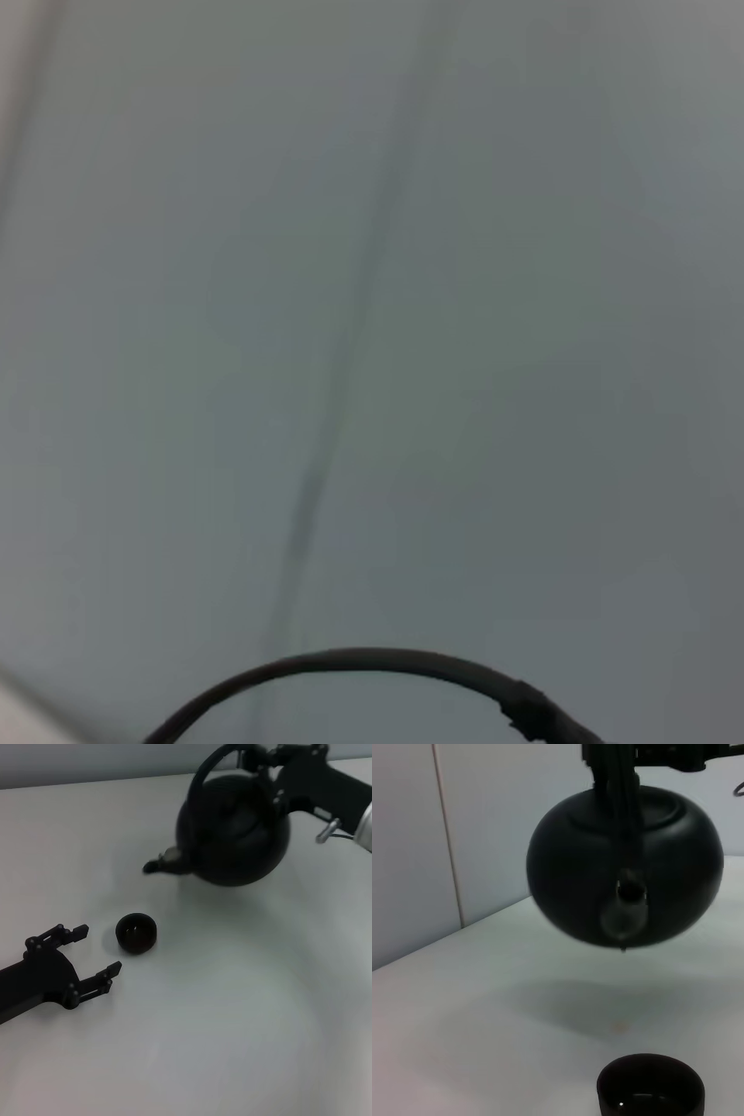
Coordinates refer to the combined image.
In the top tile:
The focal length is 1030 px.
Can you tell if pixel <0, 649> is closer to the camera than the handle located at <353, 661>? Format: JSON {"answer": false}
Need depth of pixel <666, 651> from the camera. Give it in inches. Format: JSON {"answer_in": 15.9}
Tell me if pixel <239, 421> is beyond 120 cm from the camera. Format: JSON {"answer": false}
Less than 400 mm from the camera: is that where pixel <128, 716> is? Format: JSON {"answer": false}
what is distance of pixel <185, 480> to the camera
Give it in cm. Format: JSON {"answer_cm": 62.7}
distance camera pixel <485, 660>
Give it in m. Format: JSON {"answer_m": 0.465}
